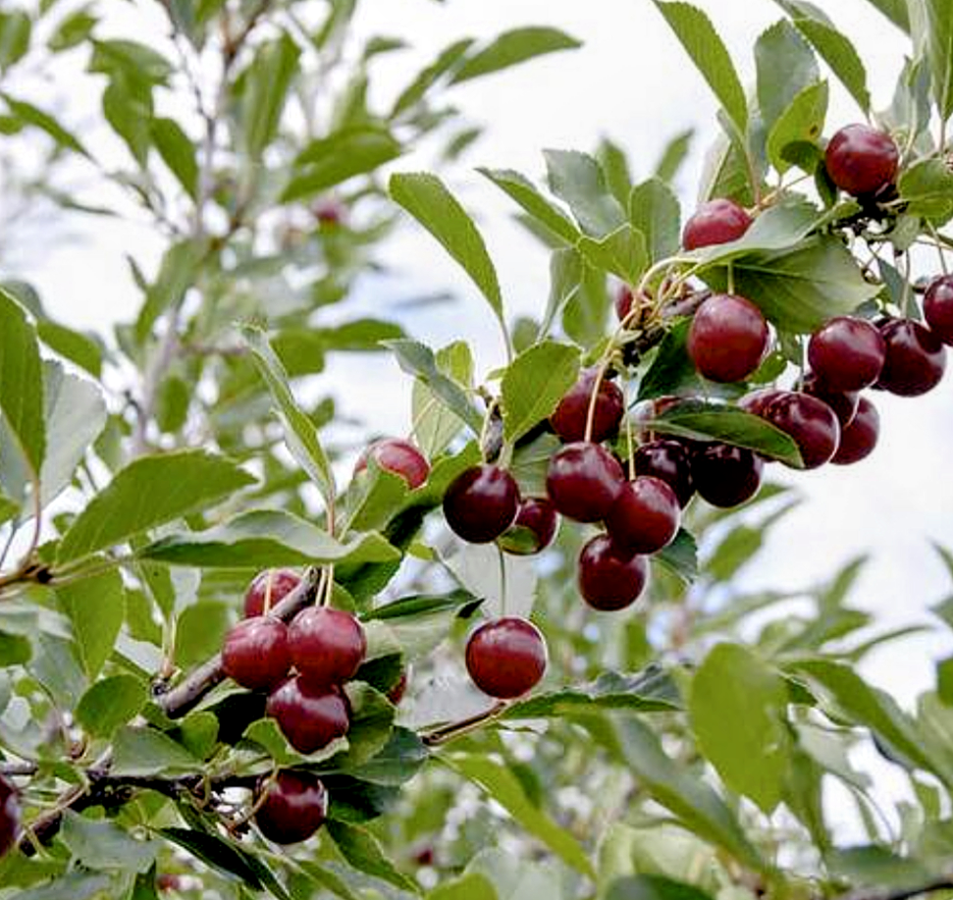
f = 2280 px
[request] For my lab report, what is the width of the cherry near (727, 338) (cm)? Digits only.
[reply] 1.9
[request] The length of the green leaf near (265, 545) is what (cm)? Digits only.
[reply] 5.5
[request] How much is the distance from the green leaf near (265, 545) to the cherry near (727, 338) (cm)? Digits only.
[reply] 12.8
